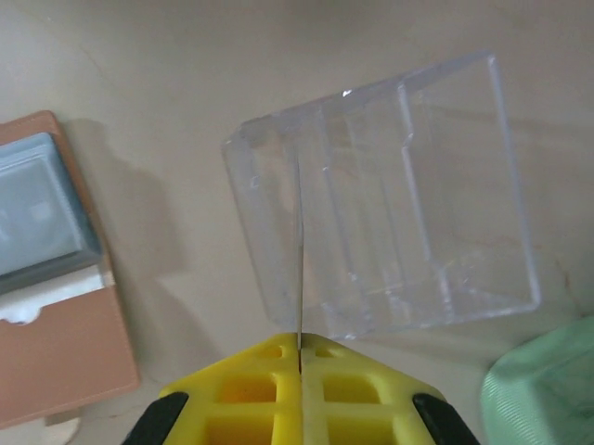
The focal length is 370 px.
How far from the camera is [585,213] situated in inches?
7.86

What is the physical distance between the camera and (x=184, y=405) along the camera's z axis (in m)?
0.059

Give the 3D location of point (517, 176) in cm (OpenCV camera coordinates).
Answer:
(12.2, -2.5, 19.8)

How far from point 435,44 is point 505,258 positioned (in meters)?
0.123

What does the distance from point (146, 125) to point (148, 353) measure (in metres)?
0.130

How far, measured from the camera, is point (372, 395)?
70 millimetres

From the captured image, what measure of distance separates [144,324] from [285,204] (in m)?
0.108

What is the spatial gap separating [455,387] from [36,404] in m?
0.235

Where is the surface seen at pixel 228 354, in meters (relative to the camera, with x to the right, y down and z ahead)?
(-0.039, 0.077, 0.211)

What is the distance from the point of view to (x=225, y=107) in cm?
19.6

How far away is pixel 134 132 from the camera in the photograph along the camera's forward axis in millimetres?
198

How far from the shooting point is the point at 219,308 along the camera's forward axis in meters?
0.208

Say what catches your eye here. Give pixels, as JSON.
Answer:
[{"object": "clear plastic box", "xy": [390, 204]}]

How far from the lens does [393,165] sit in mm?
198

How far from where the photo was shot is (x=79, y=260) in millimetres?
195
